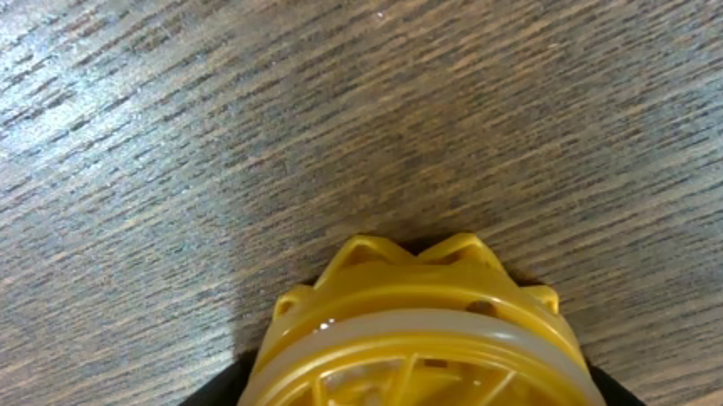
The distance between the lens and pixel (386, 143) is 0.077 m.
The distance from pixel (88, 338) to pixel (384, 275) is 0.057 m.
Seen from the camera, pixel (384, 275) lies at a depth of 0.077 m.
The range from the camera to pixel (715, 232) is 0.078 m.
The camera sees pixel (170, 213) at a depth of 0.086 m.
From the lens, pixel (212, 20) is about 0.073 m away.
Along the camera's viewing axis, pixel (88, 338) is 0.100 m out.
